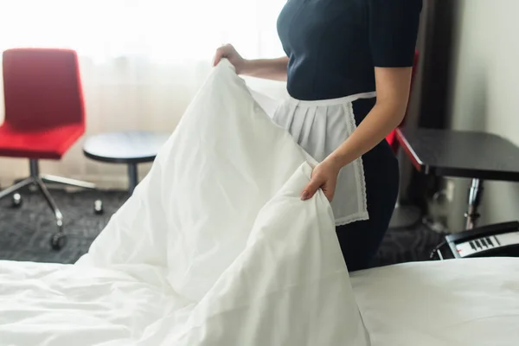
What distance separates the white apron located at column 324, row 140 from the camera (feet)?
7.9 feet
